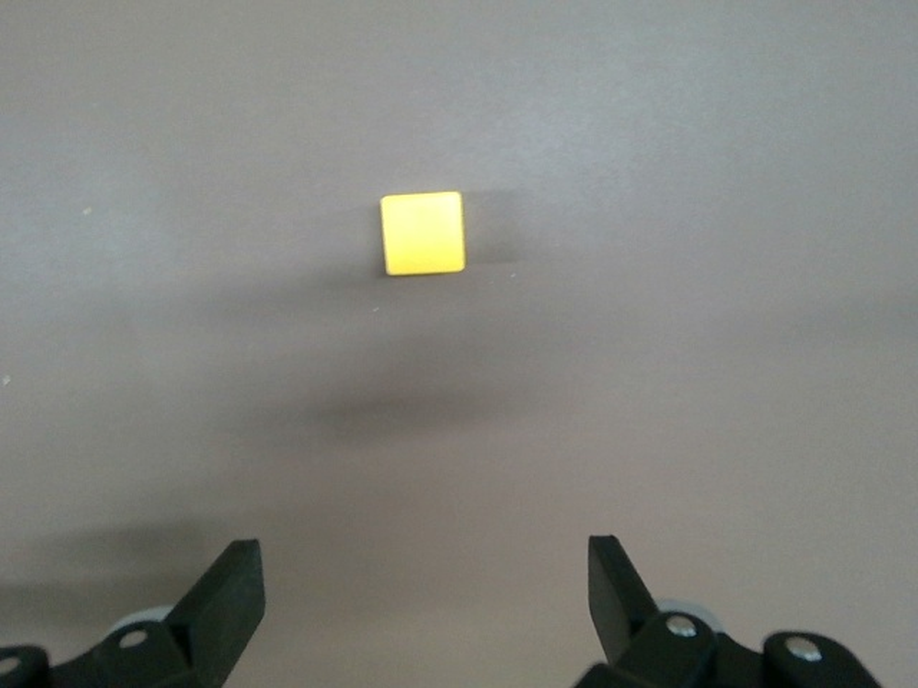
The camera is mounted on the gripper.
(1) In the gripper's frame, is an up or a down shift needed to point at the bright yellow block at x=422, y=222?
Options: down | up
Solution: up
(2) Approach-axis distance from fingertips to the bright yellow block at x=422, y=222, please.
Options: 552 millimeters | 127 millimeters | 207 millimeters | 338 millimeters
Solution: 207 millimeters
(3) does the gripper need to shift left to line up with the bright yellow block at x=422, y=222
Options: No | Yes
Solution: Yes
